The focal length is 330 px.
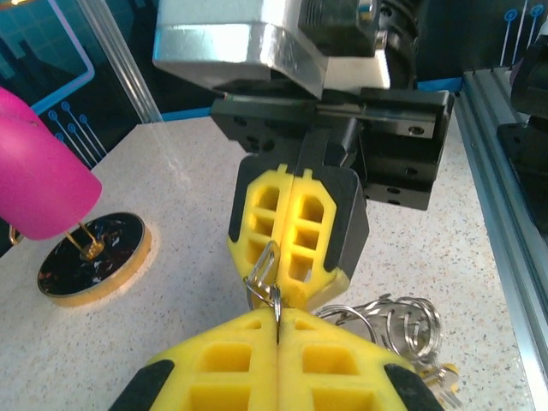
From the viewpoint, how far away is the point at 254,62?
0.08 metres

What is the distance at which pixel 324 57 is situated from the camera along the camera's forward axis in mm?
103

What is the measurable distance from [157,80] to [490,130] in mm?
715

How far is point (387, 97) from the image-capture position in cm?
12.4

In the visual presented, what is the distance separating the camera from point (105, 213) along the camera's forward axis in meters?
0.56

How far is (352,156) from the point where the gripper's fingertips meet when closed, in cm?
6.9

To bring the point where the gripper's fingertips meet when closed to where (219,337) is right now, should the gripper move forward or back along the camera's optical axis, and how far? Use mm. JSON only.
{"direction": "back", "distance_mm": 20}

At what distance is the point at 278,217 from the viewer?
5.21 inches

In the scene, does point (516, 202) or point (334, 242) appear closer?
point (334, 242)

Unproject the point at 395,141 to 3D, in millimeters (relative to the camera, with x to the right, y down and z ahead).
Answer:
(51, -27, 139)

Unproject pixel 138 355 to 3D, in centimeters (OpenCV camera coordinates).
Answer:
(-14.2, 15.7, 34.5)

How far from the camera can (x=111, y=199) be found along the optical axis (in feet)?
1.95

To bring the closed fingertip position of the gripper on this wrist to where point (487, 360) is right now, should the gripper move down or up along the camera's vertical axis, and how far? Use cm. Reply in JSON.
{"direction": "down", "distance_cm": 9.1}

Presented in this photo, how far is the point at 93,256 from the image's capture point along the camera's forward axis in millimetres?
452

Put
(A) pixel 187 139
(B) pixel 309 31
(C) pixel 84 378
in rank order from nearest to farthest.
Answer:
(B) pixel 309 31, (C) pixel 84 378, (A) pixel 187 139

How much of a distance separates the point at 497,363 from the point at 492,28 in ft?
1.87

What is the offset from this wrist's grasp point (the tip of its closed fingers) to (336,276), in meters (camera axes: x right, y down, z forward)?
(0.022, -0.008, 0.031)

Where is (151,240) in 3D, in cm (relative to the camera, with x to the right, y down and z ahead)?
(-17.7, 5.1, 48.0)

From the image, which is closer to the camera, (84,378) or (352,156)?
(352,156)

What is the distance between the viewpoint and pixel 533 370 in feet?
0.84

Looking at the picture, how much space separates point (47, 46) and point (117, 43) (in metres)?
0.15

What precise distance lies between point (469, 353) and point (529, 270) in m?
0.11

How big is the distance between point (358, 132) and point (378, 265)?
0.26 m

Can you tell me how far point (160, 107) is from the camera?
0.87 metres

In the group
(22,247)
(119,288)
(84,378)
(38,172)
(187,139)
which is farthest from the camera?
(187,139)

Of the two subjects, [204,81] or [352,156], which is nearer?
[204,81]

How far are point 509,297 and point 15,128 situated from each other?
0.45 metres
